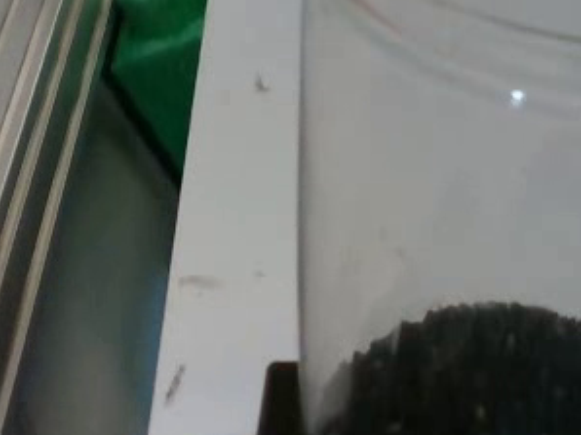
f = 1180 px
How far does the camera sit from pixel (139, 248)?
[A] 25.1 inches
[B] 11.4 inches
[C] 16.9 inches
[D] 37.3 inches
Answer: [D]
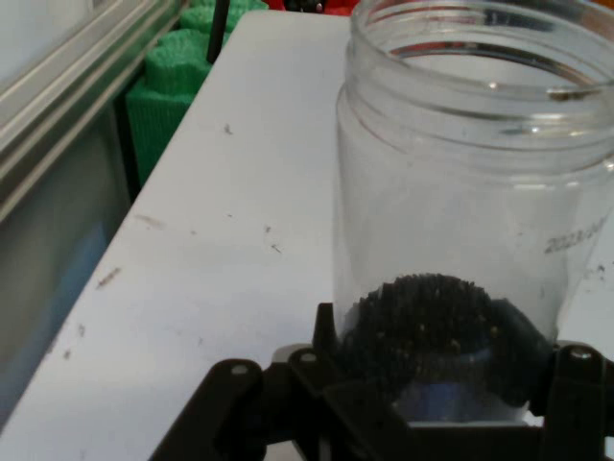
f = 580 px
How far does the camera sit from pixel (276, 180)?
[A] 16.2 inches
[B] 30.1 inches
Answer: [A]
